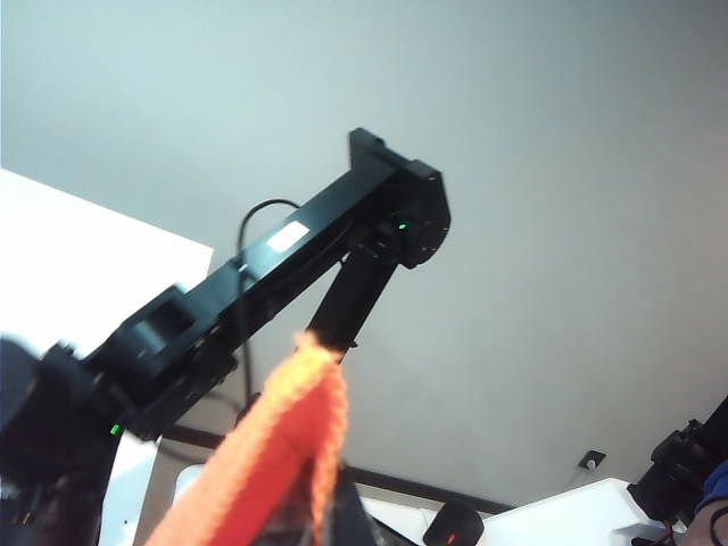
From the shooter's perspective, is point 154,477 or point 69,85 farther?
point 69,85

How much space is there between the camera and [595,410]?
6.026 ft

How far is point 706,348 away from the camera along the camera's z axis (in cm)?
179.7

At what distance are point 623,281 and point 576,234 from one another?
0.253 metres

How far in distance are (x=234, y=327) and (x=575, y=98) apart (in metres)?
1.235

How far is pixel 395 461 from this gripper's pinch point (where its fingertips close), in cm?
182.2

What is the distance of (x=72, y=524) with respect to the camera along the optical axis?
288 millimetres

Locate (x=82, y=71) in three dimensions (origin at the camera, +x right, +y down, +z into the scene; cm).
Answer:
(-63.8, -44.5, 113.5)

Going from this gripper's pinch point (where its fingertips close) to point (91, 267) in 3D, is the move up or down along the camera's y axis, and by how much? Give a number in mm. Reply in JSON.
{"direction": "up", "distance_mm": 49}

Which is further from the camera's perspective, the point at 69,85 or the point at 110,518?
the point at 69,85

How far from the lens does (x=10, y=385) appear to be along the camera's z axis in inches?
10.22

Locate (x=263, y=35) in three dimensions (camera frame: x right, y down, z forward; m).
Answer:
(-0.246, -0.531, 1.155)

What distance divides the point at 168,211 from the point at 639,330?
1.486m

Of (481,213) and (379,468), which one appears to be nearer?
(481,213)

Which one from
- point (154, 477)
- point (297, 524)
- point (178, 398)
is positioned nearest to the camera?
point (297, 524)

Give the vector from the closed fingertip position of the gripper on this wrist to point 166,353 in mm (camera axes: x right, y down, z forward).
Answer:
(-123, 12, 235)

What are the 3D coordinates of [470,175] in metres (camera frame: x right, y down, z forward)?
(0.257, -0.262, 1.372)

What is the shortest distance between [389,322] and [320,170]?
50.4 centimetres

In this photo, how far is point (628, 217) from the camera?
150.3cm

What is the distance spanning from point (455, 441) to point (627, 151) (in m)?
1.076

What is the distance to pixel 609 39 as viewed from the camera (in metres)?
1.264

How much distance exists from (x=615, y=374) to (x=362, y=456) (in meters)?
0.913

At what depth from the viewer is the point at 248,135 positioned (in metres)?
1.247

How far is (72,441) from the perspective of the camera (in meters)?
0.289

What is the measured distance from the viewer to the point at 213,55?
115.7 cm

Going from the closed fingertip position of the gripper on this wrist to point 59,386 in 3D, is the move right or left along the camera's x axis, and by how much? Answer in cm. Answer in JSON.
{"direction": "left", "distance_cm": 15.9}

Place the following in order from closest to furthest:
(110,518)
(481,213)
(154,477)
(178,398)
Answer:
(178,398) → (110,518) → (154,477) → (481,213)
